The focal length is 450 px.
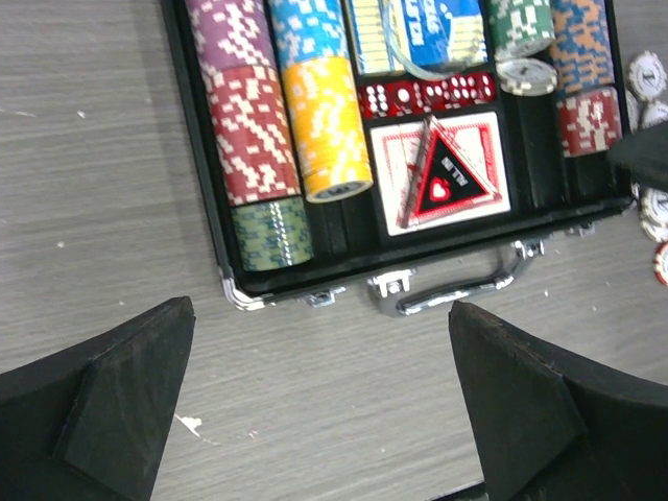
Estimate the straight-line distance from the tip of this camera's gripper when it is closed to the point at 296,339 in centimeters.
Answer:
14.4

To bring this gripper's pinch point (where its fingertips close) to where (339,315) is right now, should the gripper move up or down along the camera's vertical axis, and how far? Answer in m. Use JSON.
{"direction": "down", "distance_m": 0.024}

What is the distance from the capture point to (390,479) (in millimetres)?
310

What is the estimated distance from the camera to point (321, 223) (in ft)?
0.916

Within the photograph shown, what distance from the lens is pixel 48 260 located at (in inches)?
9.59

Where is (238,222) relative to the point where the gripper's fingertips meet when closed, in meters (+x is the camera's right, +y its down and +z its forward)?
(-0.045, -0.033, 0.088)

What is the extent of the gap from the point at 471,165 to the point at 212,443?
236 mm

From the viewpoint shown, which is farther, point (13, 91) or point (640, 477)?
point (13, 91)

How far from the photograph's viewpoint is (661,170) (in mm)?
248

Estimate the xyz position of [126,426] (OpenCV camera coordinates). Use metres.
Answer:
(-0.046, 0.039, 0.098)

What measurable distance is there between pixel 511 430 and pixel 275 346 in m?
0.202

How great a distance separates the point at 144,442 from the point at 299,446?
20.1 cm

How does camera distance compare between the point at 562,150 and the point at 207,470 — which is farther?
the point at 562,150

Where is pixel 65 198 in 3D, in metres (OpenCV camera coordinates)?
(-0.148, -0.029, 0.245)

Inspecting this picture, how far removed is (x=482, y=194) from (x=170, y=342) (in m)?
0.224

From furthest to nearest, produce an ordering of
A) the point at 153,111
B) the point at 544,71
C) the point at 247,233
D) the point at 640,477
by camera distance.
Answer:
the point at 544,71 → the point at 153,111 → the point at 247,233 → the point at 640,477

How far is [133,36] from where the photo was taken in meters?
0.253

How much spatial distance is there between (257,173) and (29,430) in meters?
0.176

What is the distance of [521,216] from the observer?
0.985 feet

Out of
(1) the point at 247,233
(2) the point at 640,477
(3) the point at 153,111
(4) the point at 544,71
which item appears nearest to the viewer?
(2) the point at 640,477

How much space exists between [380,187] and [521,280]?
0.466ft

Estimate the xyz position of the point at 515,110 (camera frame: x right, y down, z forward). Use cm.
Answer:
(12.4, -9.6, 30.9)

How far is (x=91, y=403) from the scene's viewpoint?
3.26 inches

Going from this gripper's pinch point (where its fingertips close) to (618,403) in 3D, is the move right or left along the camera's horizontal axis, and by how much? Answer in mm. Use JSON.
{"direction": "right", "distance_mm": 45}

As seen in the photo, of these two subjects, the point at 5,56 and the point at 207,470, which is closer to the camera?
the point at 5,56

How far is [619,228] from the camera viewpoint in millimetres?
365

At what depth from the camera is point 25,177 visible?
239mm
